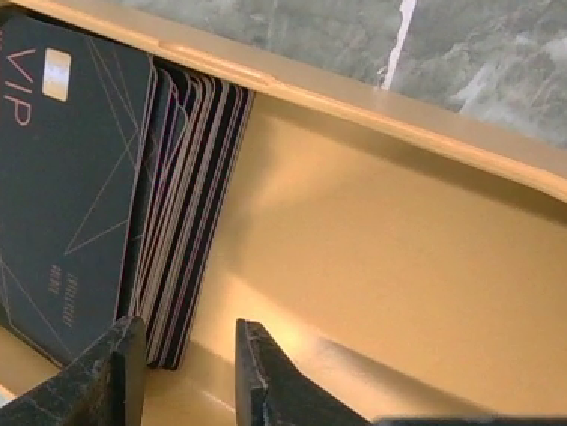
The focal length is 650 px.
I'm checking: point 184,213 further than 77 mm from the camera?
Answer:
yes
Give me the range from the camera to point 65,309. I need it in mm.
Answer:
163 mm
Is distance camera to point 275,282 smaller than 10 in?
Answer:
yes
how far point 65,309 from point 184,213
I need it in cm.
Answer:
4.1 cm
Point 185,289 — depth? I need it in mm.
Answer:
172 mm
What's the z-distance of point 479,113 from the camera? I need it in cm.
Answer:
14.1 cm
